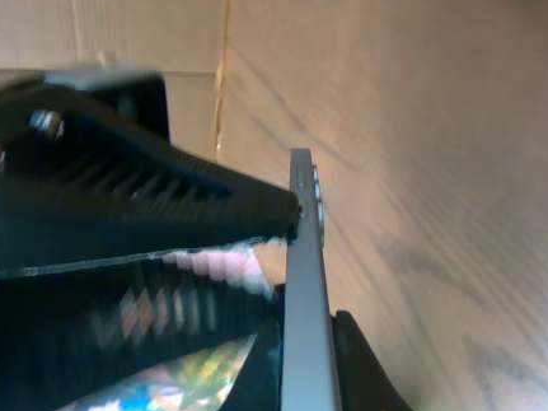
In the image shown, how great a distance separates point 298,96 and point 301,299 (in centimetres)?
38.8

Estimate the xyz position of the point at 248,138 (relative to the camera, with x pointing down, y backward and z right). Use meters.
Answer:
(-0.100, -0.612, -0.037)

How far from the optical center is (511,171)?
0.689 feet

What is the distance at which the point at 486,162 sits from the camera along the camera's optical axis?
22.4cm

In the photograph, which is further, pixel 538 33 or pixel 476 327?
pixel 476 327

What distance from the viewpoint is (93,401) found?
9.3cm

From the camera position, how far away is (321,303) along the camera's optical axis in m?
0.08

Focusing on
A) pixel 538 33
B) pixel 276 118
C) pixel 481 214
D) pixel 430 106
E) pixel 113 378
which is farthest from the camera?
pixel 276 118

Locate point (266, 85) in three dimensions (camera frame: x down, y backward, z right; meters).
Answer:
(-0.153, -0.524, -0.009)

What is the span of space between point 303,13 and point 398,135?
0.20 m

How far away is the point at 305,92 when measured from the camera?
423 mm

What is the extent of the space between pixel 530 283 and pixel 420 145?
11.0 centimetres

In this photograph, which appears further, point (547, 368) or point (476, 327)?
point (476, 327)

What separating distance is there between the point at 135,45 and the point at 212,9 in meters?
0.13

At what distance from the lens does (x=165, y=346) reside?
0.10 m

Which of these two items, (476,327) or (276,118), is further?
(276,118)

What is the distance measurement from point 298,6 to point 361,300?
0.979ft

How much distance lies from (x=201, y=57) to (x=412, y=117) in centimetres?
48.2

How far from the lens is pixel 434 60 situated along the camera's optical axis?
0.829ft

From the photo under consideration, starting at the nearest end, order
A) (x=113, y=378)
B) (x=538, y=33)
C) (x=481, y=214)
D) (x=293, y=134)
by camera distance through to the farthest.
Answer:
(x=113, y=378) → (x=538, y=33) → (x=481, y=214) → (x=293, y=134)

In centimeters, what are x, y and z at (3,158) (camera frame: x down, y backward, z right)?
(-1.0, -8.7, -5.6)

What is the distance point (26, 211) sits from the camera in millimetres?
72

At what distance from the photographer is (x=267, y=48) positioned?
50.6cm
